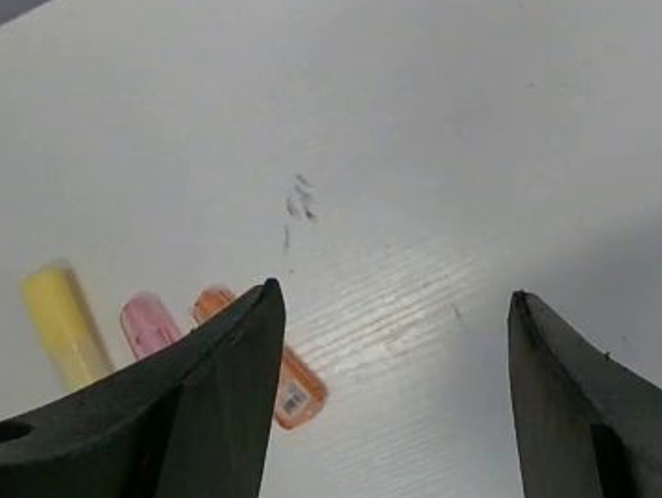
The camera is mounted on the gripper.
is the spot at pixel [113, 113] further away than 20 centimetres from cam
Return a boolean.
true
Assess if the spot at pixel [611, 456] is at a larger distance from the camera than the spot at pixel [452, 234]. Return a boolean.
false
Check whether the distance from the camera to the spot at pixel [404, 426] is below 70 centimetres. Return a boolean.
true
How far back from the lens is the spot at pixel [224, 385]?
10.9 centimetres
I'd like the distance from the camera to the spot at pixel [566, 13].
37.5 centimetres
Distance of the spot at pixel [113, 113] relative to the spot at pixel [566, 13]?
25.9 centimetres
the depth at the spot at pixel [468, 106]?
38.3 centimetres
